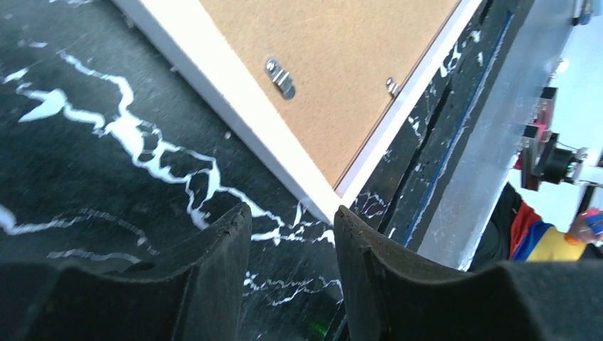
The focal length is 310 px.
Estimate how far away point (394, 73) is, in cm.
21.8
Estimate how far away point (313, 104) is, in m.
0.170
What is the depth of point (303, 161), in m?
0.167
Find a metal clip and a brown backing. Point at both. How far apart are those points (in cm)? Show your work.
Metal clip: pixel (279, 74), depth ≈ 14.7 cm
Brown backing: pixel (346, 44), depth ≈ 17.4 cm
Offset in the image plane ≈ 4.5 cm
Depth offset = 17.4 - 14.7 = 2.7 cm
Distance = sqrt(offset in the image plane^2 + depth offset^2) = sqrt(4.5^2 + 2.7^2) = 5.2 cm
